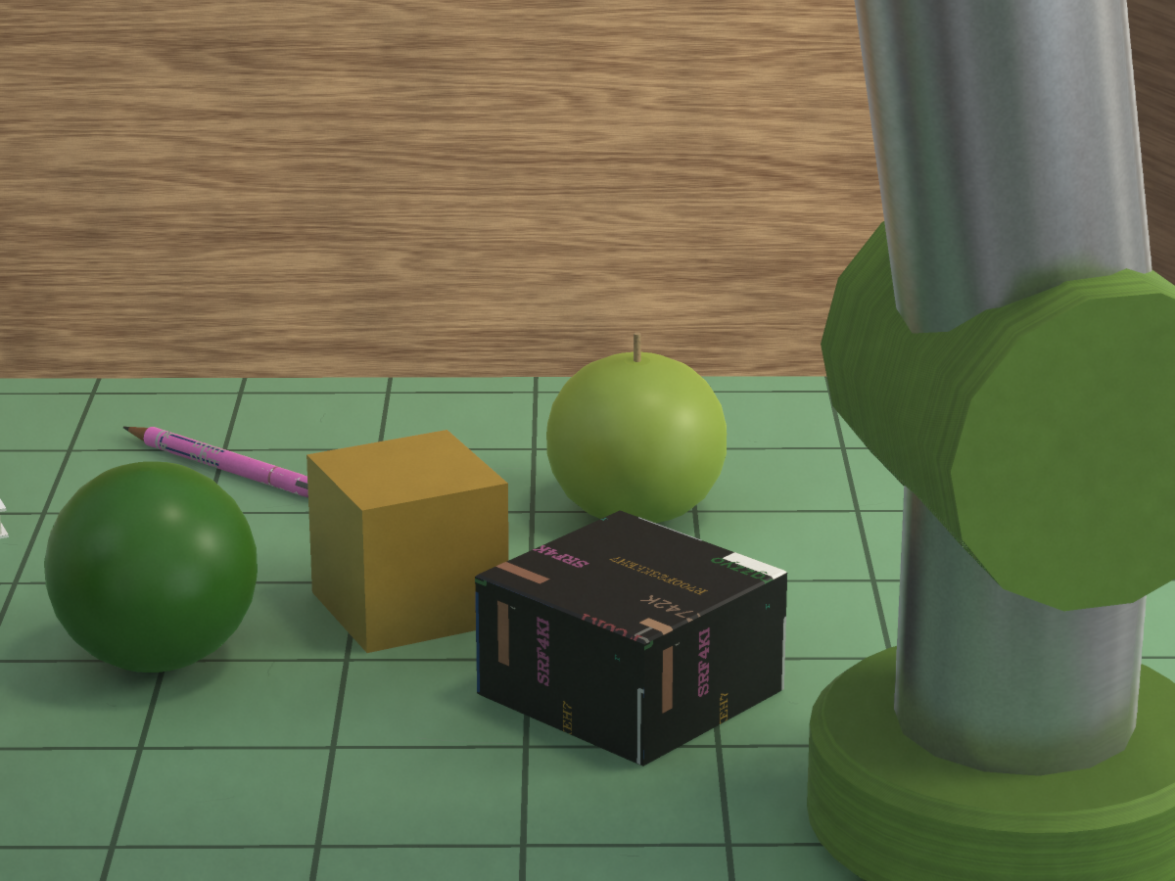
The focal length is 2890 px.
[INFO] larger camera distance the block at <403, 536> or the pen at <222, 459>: pen
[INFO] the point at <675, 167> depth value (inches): 56.7
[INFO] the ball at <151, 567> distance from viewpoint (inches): 34.8
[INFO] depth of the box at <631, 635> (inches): 33.5
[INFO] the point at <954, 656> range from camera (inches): 30.8
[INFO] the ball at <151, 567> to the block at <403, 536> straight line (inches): 3.4
